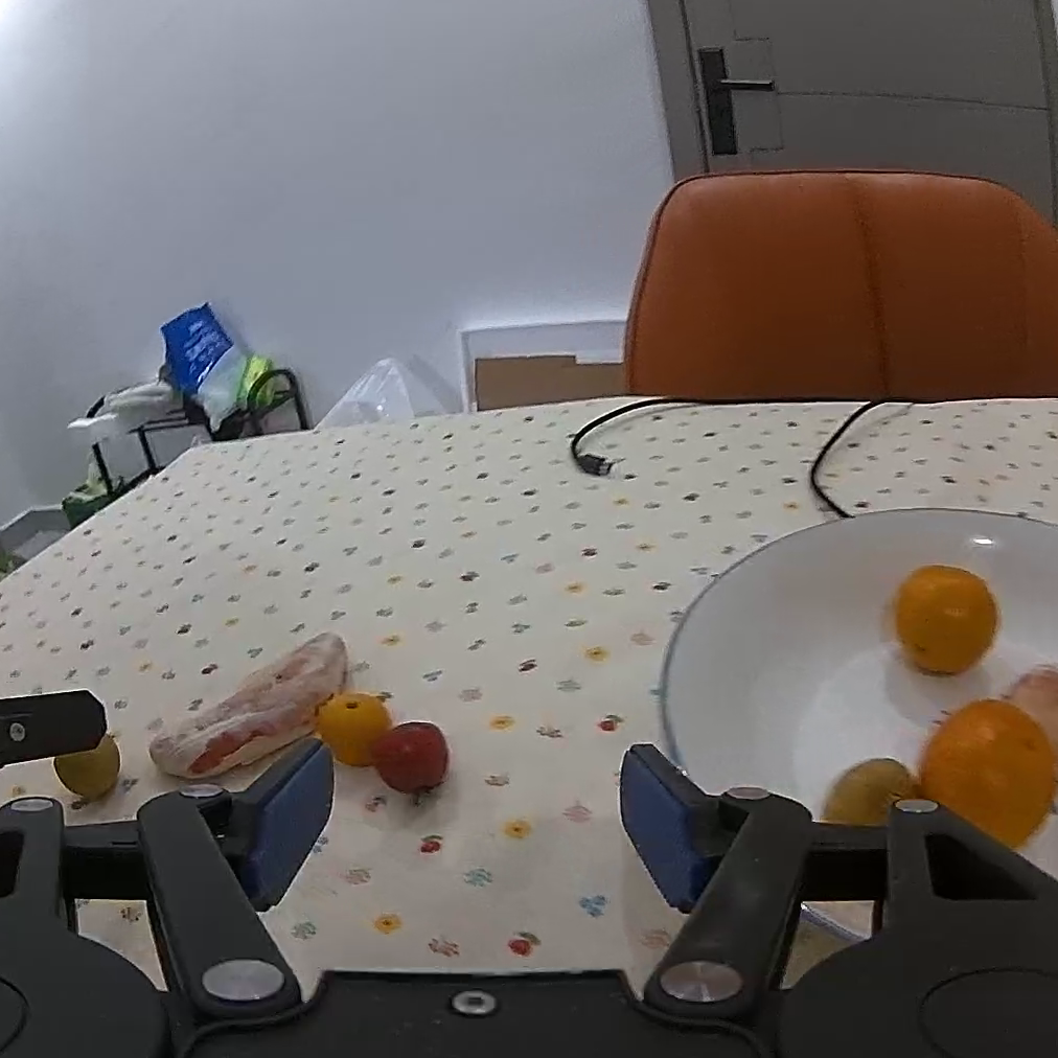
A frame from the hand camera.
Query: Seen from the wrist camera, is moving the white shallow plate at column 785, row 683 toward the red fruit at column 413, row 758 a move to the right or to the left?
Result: left
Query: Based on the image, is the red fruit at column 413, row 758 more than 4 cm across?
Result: no
